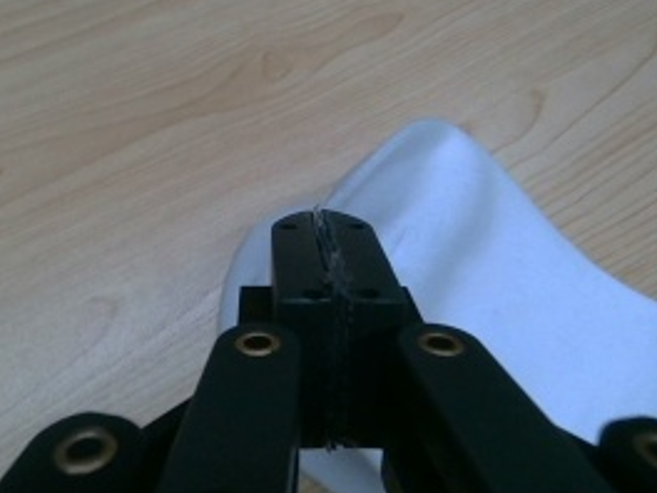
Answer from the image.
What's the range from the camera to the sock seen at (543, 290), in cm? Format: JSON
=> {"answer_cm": 16.8}
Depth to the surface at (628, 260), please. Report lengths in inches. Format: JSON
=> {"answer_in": 7.1}
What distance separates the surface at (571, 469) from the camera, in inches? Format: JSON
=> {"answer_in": 2.2}
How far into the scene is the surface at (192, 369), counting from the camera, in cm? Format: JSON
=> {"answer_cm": 15.1}
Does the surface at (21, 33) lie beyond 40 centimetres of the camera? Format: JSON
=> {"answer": false}
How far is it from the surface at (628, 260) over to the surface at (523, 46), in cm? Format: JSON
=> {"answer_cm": 9.2}
